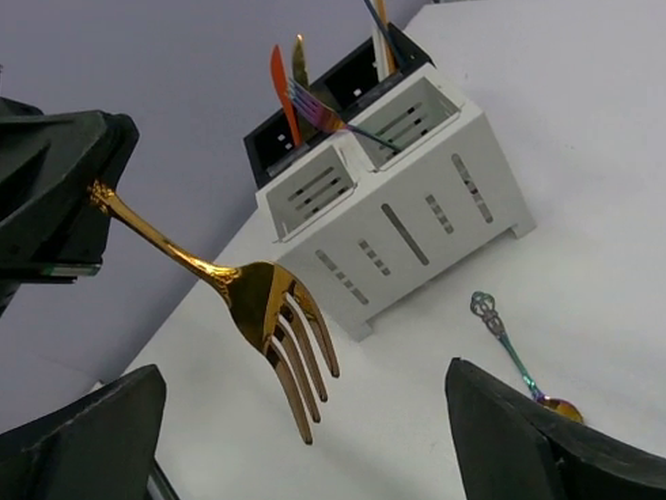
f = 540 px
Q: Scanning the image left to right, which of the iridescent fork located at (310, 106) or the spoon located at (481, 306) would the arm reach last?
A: The spoon
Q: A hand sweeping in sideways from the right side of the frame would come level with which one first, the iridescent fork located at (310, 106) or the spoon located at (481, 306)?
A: The spoon
